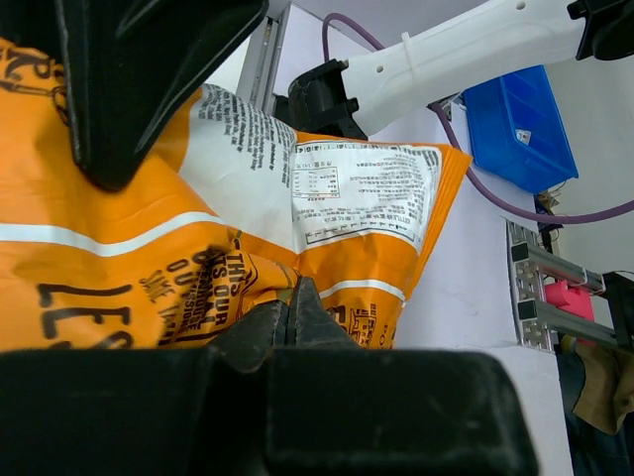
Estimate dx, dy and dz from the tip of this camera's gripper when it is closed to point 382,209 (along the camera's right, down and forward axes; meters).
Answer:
(0.037, -0.031, 0.020)

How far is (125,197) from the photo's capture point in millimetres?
101

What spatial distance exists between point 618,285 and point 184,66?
3.261 ft

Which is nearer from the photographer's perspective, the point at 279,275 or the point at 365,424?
the point at 365,424

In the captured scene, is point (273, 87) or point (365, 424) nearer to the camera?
point (365, 424)

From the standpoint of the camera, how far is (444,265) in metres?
0.606

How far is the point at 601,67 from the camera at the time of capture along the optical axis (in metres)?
2.032

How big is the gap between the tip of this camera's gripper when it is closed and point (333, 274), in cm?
1.6

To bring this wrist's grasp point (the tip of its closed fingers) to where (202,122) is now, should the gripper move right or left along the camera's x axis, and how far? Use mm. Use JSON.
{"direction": "left", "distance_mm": 32}

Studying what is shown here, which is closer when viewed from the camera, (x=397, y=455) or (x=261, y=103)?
(x=397, y=455)

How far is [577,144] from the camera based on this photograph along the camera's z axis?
2043mm

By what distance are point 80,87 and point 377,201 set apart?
11.9 centimetres

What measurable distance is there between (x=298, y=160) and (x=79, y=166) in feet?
0.329

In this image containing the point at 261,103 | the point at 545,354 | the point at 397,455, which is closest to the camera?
the point at 397,455

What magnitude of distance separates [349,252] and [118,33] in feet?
0.349

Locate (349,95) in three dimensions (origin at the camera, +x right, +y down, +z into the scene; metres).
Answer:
(0.038, -0.139, 0.369)

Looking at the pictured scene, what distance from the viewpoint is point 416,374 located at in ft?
0.107

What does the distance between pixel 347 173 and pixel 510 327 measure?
23.26 inches

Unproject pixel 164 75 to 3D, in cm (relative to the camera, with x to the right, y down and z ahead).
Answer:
(-4.1, -4.7, 10.9)

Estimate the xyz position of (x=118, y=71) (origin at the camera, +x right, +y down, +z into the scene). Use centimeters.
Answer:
(-4.6, -4.1, 9.2)

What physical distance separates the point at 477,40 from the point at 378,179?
0.731 ft

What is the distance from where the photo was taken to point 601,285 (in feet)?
2.653

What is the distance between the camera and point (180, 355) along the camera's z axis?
39 mm

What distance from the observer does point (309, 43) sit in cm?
60.1

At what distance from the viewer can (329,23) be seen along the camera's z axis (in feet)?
2.058

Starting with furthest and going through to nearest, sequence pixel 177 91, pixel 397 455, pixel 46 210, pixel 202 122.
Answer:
pixel 202 122 > pixel 177 91 > pixel 46 210 > pixel 397 455

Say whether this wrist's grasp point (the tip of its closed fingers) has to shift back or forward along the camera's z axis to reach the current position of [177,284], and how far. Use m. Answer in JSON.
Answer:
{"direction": "back", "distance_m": 0.052}
